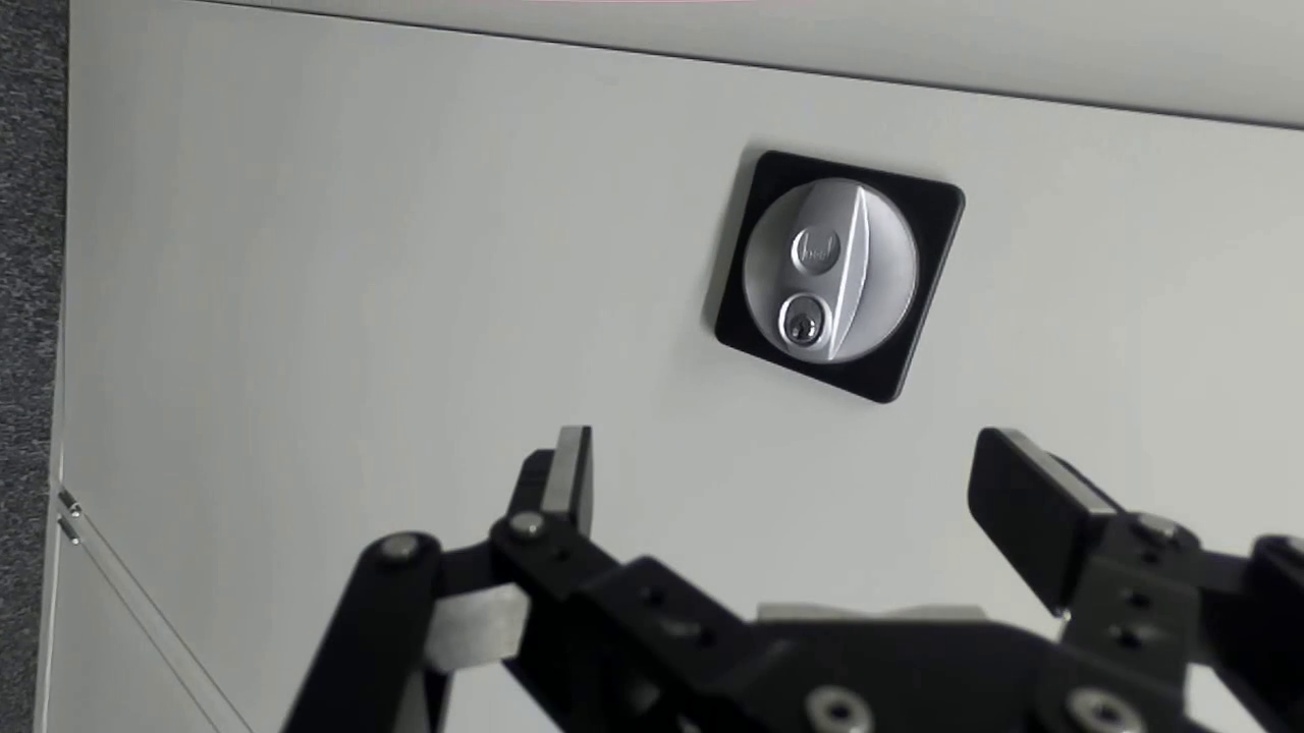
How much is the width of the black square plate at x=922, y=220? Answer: 9.1 cm.
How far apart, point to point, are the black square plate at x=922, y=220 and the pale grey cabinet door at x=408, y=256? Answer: 32.7 cm.
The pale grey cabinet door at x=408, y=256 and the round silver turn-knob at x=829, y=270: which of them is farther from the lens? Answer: The pale grey cabinet door.
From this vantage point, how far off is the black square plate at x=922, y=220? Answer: 27.7 cm.
